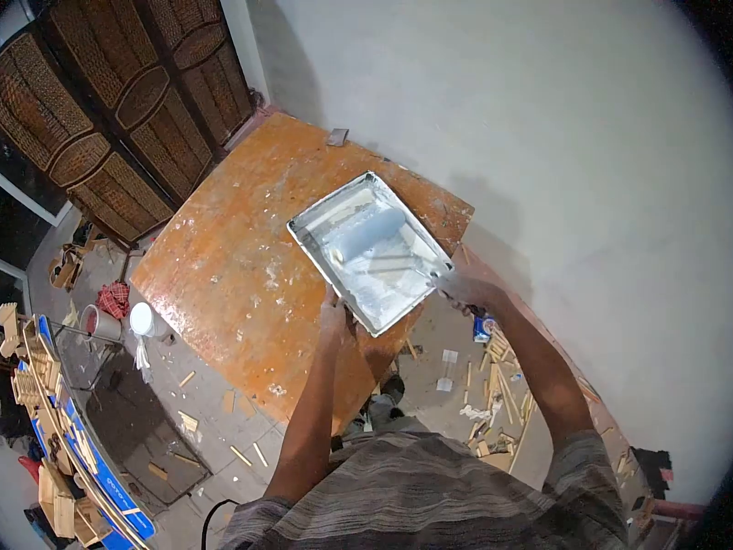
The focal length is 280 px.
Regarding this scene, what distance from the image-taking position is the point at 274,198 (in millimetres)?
779

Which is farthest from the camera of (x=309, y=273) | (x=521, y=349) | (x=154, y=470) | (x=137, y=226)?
(x=137, y=226)

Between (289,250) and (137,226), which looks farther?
(137,226)

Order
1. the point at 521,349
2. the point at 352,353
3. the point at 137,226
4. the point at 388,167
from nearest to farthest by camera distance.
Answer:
the point at 521,349, the point at 352,353, the point at 388,167, the point at 137,226

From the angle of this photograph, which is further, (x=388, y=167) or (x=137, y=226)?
(x=137, y=226)

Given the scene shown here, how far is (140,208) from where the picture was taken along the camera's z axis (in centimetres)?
128.8

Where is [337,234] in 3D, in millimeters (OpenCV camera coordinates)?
(-76, -108, 751)

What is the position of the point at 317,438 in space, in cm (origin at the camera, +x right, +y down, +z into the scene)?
(-7.0, 25.1, 37.4)

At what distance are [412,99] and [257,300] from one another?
1073 millimetres

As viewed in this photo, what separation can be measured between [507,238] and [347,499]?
4.596ft

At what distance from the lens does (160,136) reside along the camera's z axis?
1085mm

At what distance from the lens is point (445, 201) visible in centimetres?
82.0

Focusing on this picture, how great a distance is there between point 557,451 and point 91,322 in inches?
84.07

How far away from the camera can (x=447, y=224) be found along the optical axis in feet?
2.61

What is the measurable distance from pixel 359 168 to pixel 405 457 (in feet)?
2.51

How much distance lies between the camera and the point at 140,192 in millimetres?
1197

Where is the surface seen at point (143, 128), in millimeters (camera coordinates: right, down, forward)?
(-1121, -766, 951)

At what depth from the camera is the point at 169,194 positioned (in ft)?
4.59

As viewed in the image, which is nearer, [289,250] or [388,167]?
[289,250]

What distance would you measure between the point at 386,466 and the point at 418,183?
2.480 ft

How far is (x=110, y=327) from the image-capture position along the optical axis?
4.171ft

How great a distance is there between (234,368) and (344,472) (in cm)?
42.8

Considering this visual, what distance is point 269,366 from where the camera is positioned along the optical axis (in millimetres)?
636
